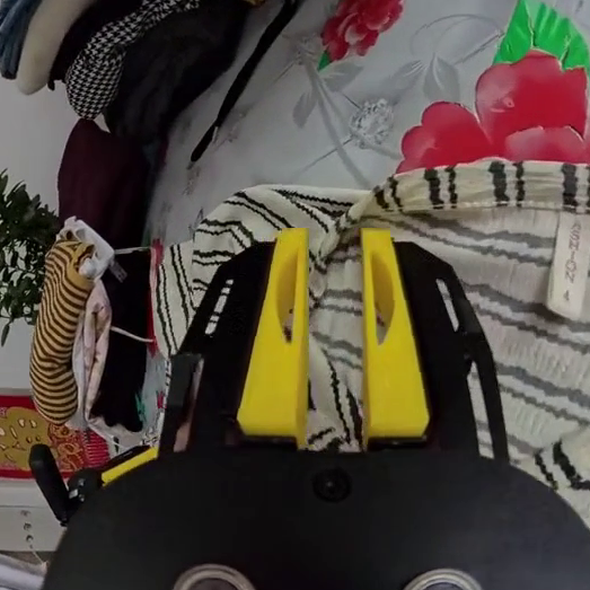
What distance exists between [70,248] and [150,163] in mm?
262

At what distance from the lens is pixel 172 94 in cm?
48.3

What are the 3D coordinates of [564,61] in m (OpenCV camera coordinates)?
(0.140, -0.115, 0.095)

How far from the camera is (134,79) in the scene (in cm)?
46.0

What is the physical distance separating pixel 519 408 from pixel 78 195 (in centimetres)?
85.4

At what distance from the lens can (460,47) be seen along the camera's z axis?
0.14 meters

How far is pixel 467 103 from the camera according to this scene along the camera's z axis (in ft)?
0.47

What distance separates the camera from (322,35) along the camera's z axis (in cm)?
24.3

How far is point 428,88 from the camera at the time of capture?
16.4 centimetres

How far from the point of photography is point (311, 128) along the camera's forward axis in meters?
0.25

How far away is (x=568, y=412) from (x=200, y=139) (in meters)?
0.55

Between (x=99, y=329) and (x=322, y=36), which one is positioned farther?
(x=99, y=329)

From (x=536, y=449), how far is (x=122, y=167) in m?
0.78

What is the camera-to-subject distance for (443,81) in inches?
6.08

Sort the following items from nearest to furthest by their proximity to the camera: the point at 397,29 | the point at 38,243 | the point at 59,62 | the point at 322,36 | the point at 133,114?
the point at 397,29 < the point at 322,36 < the point at 59,62 < the point at 133,114 < the point at 38,243

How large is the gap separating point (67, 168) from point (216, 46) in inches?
22.69

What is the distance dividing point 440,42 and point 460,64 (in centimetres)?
2.8

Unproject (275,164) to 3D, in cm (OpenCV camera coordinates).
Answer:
(-2.1, -12.8, 29.6)

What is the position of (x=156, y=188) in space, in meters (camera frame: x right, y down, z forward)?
(-0.321, -0.229, 0.660)

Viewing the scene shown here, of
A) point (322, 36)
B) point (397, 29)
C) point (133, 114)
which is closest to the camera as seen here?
point (397, 29)

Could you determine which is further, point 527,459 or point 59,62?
point 59,62

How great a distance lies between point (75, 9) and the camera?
29.5 centimetres

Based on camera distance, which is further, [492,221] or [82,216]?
[82,216]
